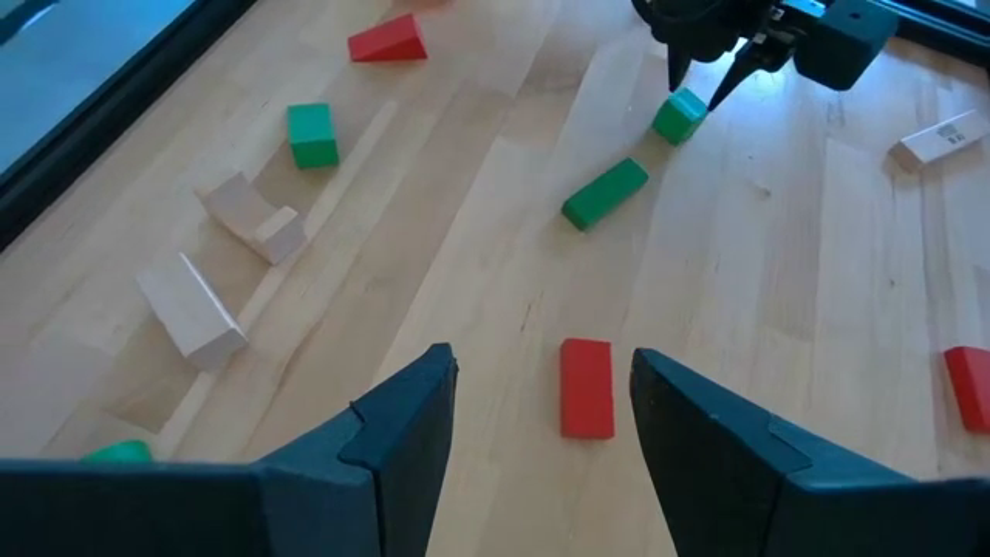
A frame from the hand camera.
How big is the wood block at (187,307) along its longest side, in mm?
about 68 millimetres
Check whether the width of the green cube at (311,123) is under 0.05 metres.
yep
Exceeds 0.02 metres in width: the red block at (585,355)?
yep
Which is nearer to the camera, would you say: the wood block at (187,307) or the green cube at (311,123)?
the wood block
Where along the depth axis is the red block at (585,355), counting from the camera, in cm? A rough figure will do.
about 33 centimetres
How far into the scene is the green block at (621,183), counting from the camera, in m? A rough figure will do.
about 0.40 metres
